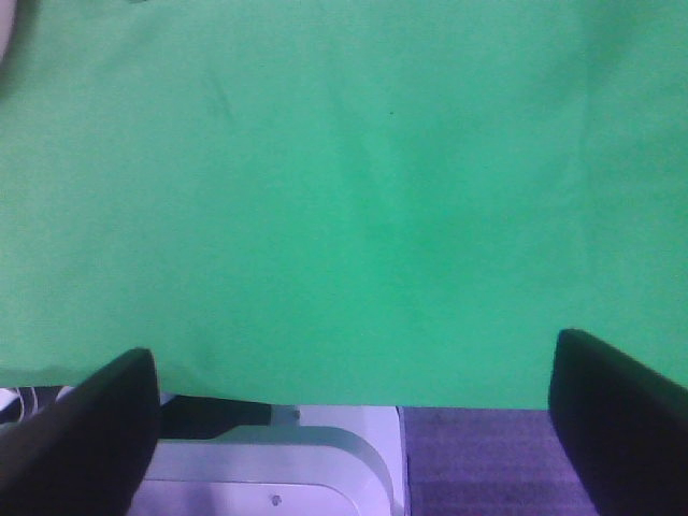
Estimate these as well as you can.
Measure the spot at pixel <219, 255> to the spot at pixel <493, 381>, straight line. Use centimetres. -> 16.7cm
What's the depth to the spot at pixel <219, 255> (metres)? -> 0.307m
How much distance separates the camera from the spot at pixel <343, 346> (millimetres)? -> 302mm
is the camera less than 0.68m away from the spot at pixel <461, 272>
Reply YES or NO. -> YES
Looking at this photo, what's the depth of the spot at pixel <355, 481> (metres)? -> 0.286m
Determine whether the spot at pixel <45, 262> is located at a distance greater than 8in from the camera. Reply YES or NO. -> YES
